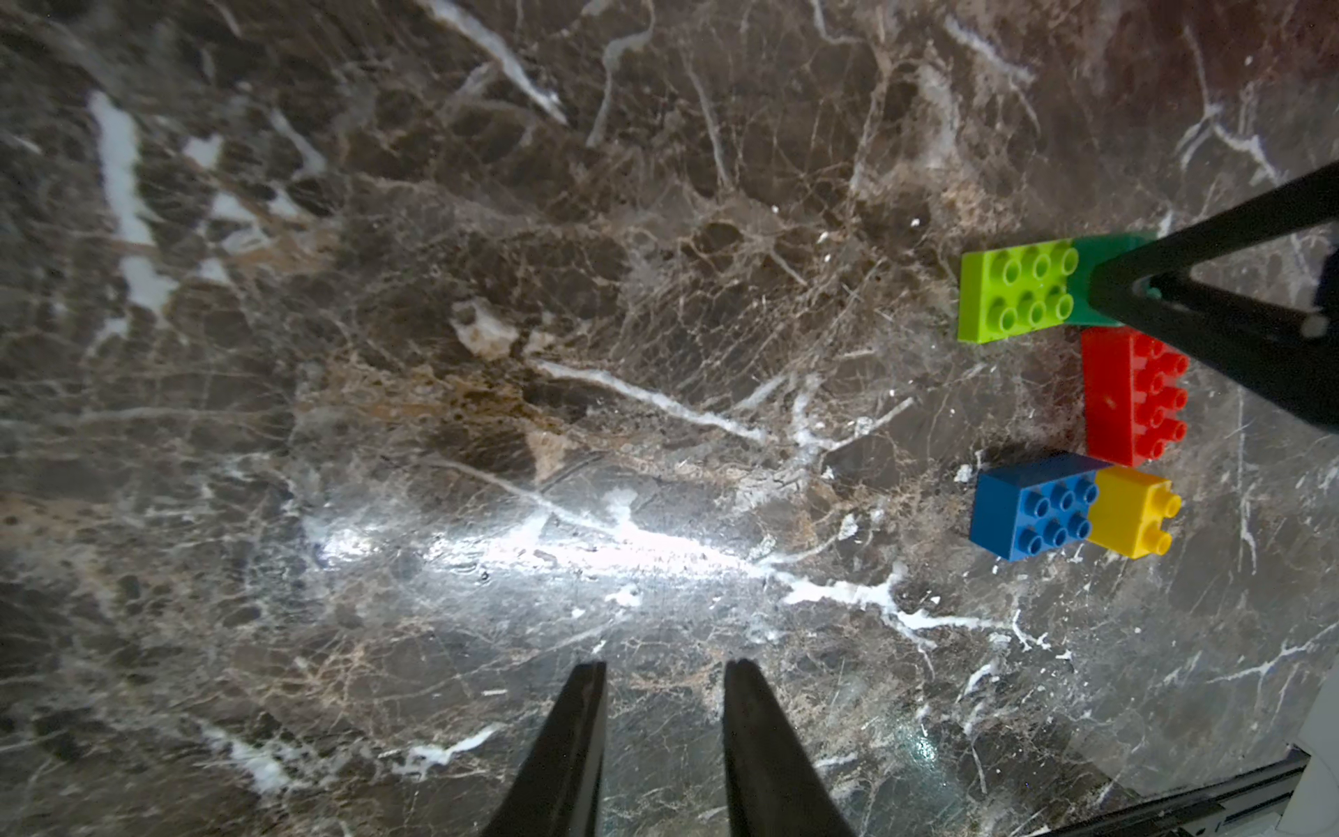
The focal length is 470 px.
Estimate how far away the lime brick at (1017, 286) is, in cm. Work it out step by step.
Actual span: about 3.2 cm
Endpoints: (1012, 248), (1024, 333)
Span in the image = sqrt((1024 - 1012)^2 + (333 - 248)^2) = 86 px
Depth = focal length * actual span / span in the image = 470 * 3.2 / 86 = 17.5 cm
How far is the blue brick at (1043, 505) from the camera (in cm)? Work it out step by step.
Actual span: about 5.4 cm
Endpoints: (972, 522), (1096, 494)
Span in the image = sqrt((1096 - 972)^2 + (522 - 494)^2) = 127 px
Depth = focal length * actual span / span in the image = 470 * 5.4 / 127 = 20.0 cm
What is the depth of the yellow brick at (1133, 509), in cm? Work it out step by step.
Actual span: about 3.4 cm
Endpoints: (1121, 554), (1143, 473)
Span in the image = sqrt((1143 - 1121)^2 + (554 - 473)^2) = 84 px
Depth = focal length * actual span / span in the image = 470 * 3.4 / 84 = 19.0 cm
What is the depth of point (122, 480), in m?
0.11
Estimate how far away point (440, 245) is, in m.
0.12
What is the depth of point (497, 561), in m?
0.14
